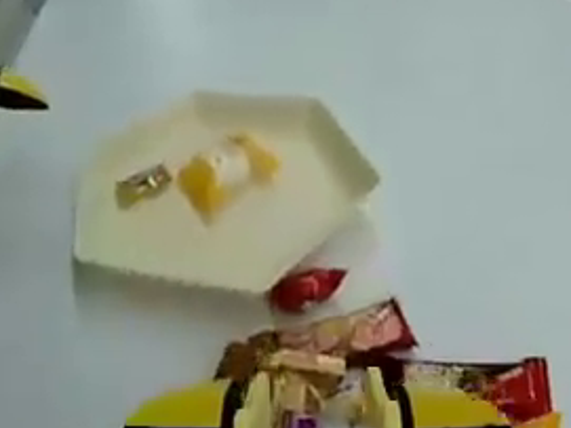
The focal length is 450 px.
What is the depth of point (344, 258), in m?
0.280
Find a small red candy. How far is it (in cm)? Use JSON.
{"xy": [302, 287], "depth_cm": 23.9}
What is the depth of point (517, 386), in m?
0.194
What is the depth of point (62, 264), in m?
0.269
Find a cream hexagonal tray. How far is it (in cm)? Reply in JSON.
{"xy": [279, 222], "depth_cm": 29.7}
